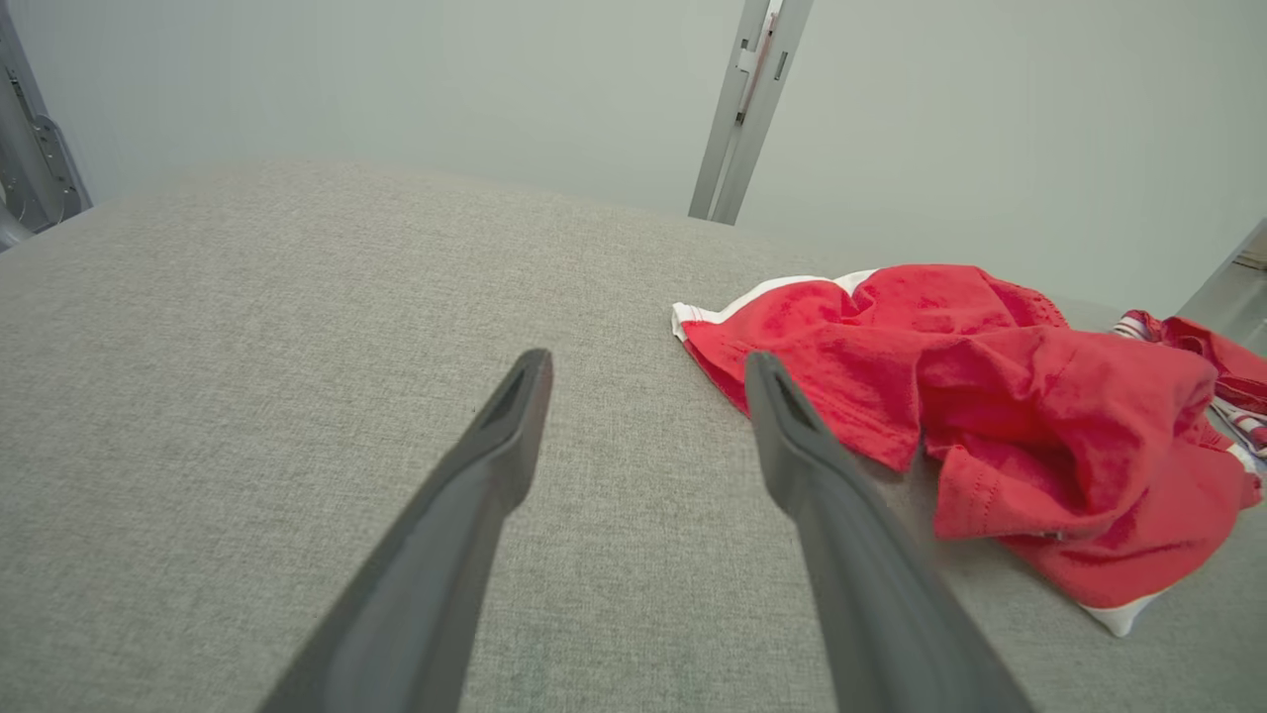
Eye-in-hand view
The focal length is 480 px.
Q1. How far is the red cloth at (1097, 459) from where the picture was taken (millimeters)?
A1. About 176mm

